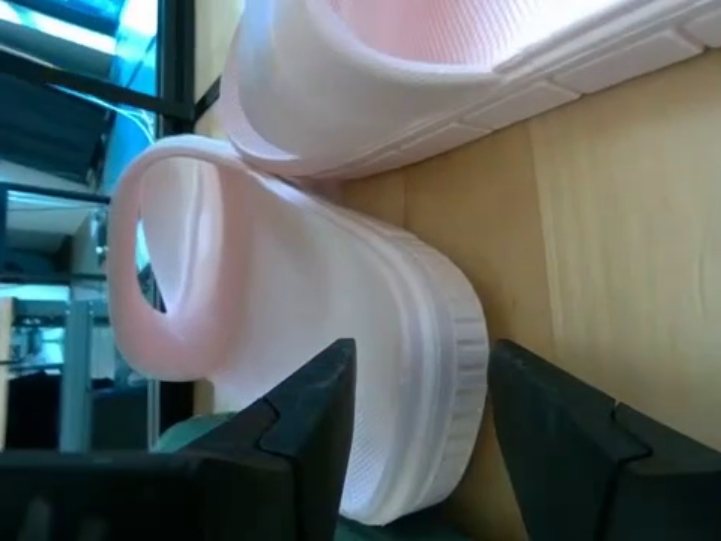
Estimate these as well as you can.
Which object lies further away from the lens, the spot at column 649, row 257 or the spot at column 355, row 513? The spot at column 355, row 513
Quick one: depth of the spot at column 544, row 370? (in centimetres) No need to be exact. 8cm
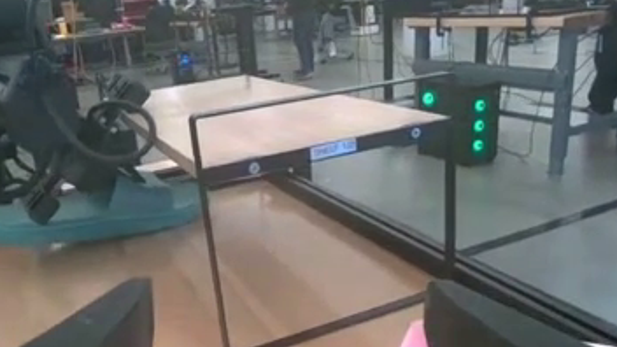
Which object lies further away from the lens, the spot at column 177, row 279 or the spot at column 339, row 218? The spot at column 339, row 218
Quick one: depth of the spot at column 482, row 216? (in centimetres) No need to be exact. 283cm
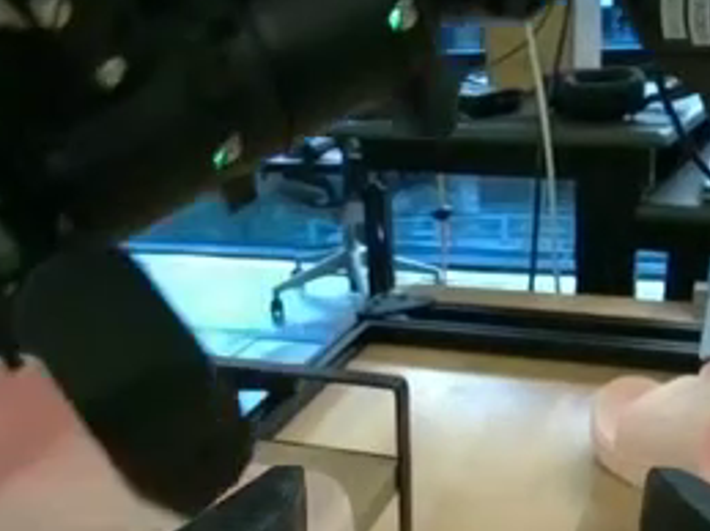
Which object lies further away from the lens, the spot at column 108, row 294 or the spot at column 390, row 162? The spot at column 390, row 162
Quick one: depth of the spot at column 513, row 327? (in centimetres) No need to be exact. 82cm
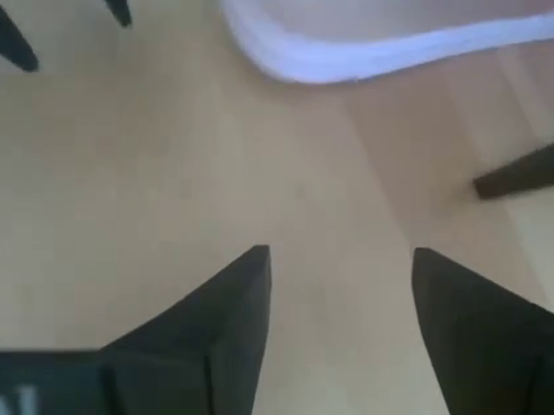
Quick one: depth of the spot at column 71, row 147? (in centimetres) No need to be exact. 17cm
